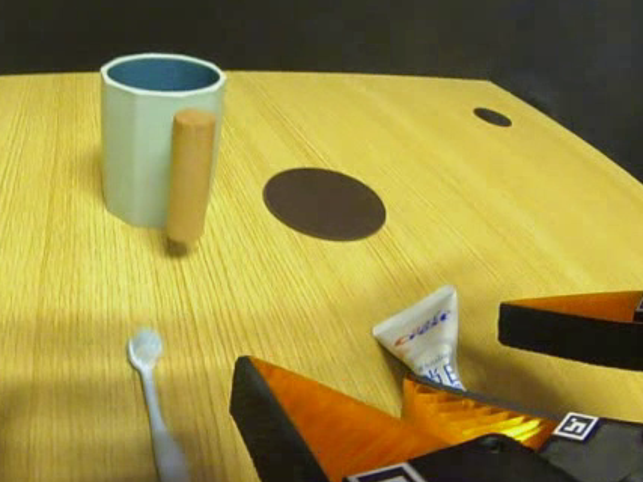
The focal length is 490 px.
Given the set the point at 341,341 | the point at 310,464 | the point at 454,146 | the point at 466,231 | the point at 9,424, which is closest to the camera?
the point at 310,464

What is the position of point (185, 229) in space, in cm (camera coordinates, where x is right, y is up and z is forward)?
(-7.4, 0.7, 25.7)

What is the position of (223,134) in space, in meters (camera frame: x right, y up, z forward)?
(-0.081, 0.102, 0.393)

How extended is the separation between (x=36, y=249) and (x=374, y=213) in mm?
232

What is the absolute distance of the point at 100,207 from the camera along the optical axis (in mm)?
285

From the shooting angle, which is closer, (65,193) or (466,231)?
(65,193)

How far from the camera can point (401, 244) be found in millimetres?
335

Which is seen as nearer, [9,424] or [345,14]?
[9,424]

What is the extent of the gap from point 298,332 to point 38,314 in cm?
13.5

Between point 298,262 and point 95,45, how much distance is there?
34.8cm

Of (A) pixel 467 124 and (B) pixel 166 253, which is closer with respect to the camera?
(B) pixel 166 253

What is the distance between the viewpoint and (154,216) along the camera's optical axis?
0.277m

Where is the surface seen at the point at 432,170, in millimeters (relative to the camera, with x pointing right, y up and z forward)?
(104, 65, 429)

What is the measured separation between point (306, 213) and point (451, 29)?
433 mm

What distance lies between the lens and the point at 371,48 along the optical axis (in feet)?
1.864

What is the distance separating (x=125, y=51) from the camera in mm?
440

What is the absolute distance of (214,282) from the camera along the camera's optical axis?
0.866 feet

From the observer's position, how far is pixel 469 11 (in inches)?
22.50

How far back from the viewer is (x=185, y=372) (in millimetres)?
214

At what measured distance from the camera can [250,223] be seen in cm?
31.1

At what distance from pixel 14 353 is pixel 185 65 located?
219mm

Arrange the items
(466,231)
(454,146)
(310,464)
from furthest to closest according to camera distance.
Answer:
(454,146)
(466,231)
(310,464)

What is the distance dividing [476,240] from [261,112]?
243 mm
